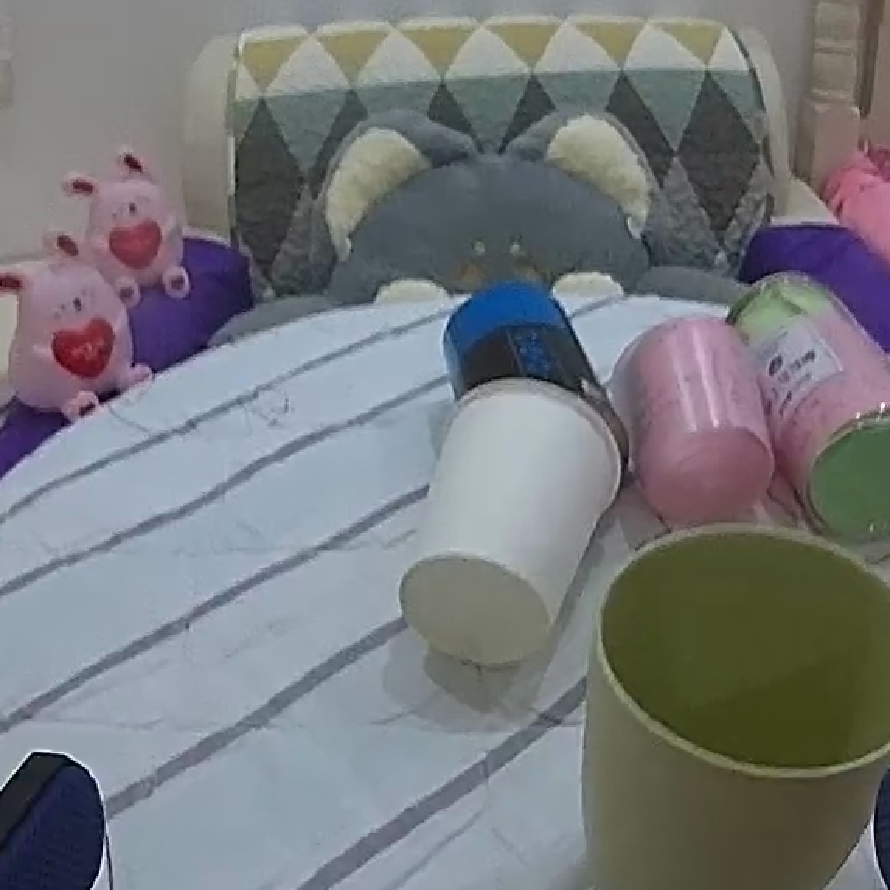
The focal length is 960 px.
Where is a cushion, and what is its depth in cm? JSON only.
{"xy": [679, 86], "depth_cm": 109.7}
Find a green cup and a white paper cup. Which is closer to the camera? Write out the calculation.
Green cup: at (757, 668), depth ≈ 24.1 cm
White paper cup: at (533, 465), depth ≈ 33.9 cm
Depths: 24.1 < 33.9
Closer to the camera: green cup
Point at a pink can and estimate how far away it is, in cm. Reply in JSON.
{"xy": [688, 395], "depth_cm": 38.1}
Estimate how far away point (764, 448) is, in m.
0.38
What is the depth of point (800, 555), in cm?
22.7
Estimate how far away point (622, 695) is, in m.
0.19
